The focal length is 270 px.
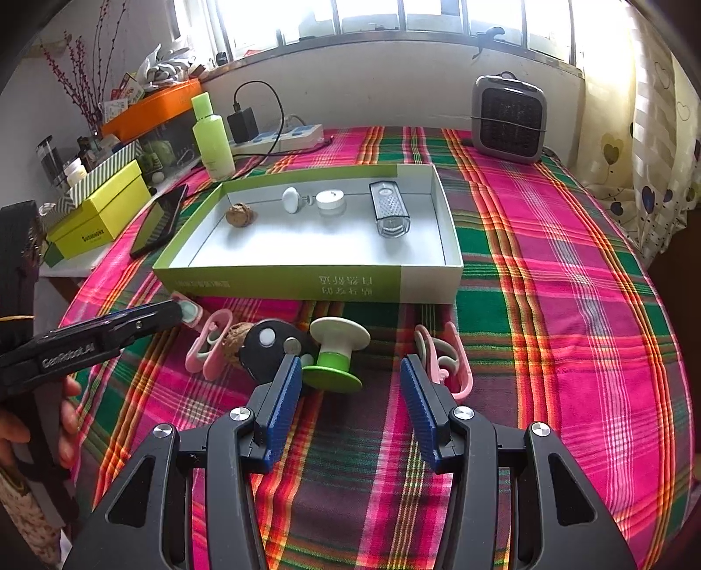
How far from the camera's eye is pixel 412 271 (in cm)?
15.3

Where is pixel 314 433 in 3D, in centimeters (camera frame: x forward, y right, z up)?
(13.0, -1.8, -7.4)

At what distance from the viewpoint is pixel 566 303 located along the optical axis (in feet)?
0.512

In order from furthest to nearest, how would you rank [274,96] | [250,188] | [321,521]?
1. [274,96]
2. [250,188]
3. [321,521]

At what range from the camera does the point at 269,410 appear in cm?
7.8

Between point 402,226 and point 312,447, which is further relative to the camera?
point 402,226

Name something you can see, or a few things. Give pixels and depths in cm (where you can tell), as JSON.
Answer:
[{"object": "white power strip", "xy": [280, 137], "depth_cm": 41.2}, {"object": "yellow box", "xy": [102, 215]}, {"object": "grey heater", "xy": [508, 119], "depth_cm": 27.4}]

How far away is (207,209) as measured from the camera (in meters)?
0.254

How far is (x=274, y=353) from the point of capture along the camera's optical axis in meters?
0.138

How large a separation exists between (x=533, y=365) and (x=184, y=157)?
29.38 inches

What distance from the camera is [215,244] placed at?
25.2 centimetres

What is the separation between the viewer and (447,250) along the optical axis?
0.187 meters

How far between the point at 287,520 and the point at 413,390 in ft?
0.313

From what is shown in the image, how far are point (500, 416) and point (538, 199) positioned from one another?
267 millimetres

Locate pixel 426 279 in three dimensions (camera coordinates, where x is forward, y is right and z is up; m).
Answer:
(0.156, 0.047, 0.009)

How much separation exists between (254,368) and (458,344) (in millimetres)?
110

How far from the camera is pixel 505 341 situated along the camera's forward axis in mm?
148

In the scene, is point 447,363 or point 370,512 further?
point 447,363
